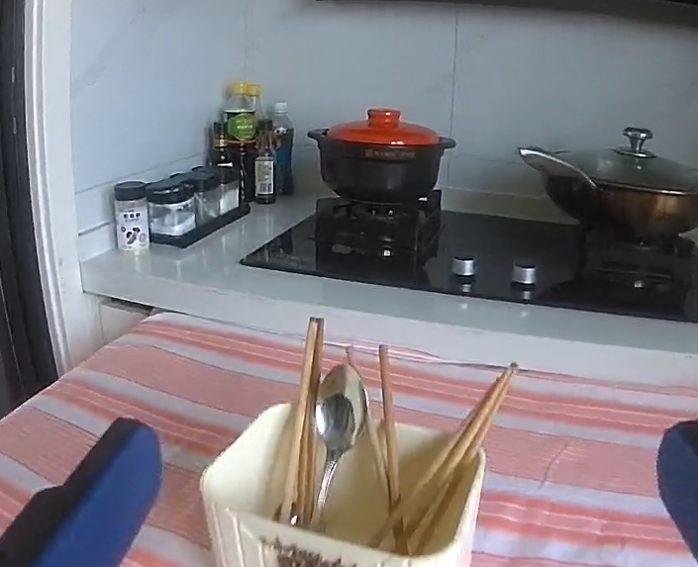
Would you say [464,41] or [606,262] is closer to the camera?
[606,262]

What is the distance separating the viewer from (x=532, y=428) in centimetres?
62.2

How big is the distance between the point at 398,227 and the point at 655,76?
62.3 centimetres

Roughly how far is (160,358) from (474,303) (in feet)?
1.376

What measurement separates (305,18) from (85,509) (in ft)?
4.335

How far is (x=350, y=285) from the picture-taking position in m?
0.852

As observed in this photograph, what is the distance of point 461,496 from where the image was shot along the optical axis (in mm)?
376

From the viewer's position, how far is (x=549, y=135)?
46.19 inches

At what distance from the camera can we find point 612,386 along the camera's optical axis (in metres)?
0.684

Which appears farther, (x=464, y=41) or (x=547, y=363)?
(x=464, y=41)

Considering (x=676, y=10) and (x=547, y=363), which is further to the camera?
(x=676, y=10)

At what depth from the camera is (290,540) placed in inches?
12.95

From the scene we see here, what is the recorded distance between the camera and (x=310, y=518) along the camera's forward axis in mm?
417

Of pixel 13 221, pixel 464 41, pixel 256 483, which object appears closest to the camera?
pixel 256 483

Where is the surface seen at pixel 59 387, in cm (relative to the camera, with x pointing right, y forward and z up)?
(-34.8, 66.6, -12.8)

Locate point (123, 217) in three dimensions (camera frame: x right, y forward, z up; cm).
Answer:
(-36.5, 92.9, 10.1)

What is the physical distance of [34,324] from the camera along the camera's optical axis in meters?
0.909

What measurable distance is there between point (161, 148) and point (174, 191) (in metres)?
0.159

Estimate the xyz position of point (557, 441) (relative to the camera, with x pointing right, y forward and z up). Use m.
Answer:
(0.215, 0.595, -0.168)

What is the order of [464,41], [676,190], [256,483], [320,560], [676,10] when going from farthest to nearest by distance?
[464,41]
[676,10]
[676,190]
[256,483]
[320,560]

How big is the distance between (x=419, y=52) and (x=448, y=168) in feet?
0.841

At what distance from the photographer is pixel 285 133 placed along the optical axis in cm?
129.2

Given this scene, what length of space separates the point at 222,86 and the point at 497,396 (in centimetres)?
105.1
